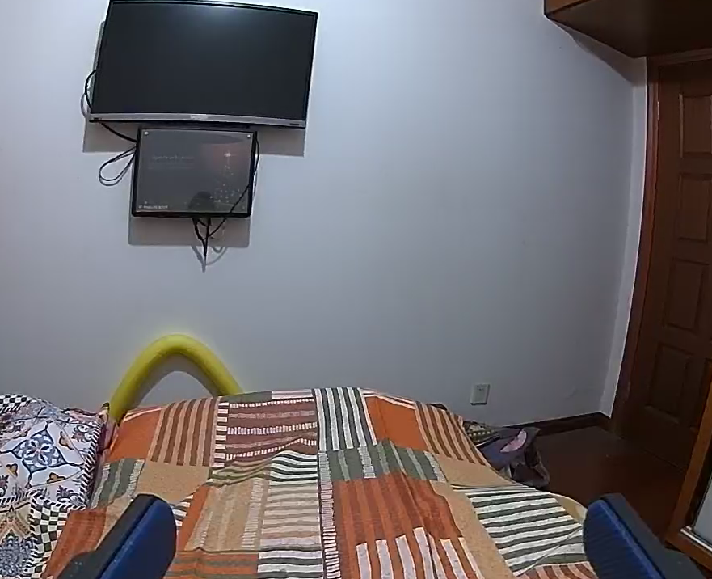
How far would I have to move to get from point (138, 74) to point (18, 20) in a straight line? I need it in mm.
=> 581
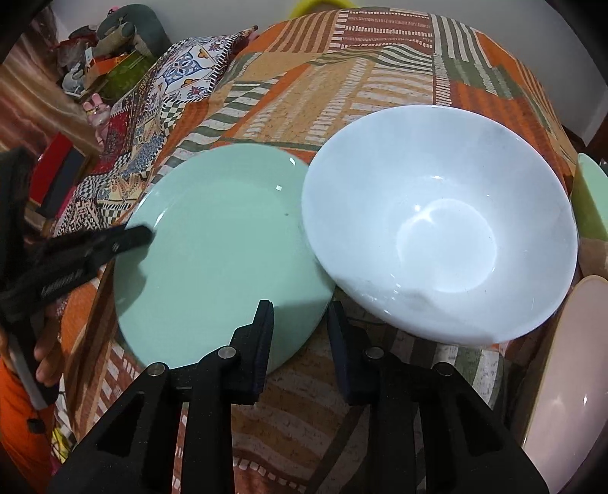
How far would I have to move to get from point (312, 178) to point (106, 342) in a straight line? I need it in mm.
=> 228
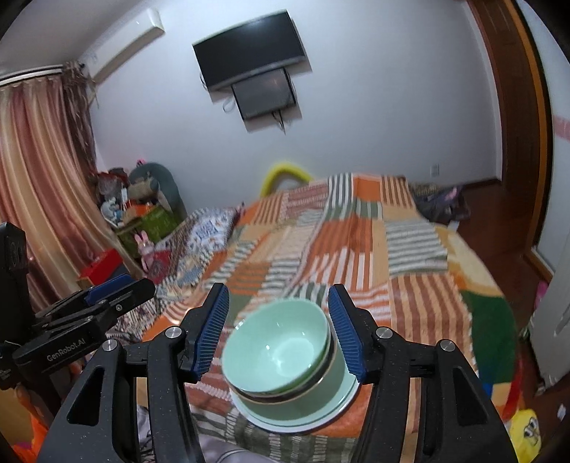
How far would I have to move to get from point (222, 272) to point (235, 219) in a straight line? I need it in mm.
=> 442
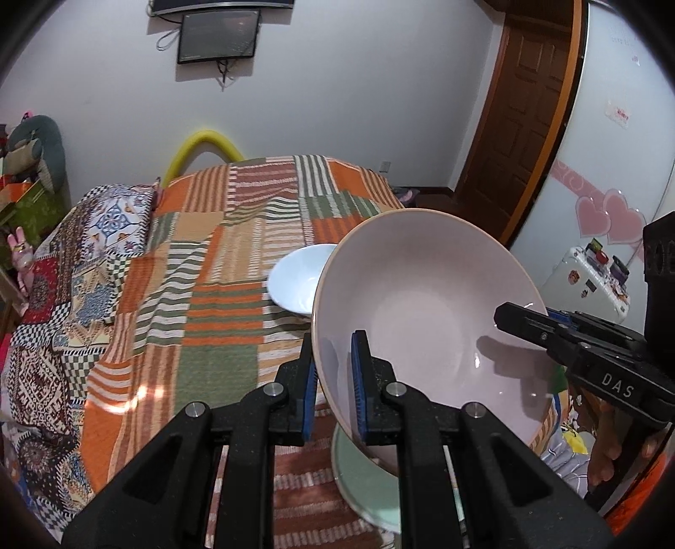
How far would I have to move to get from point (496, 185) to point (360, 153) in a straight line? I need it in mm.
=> 1201
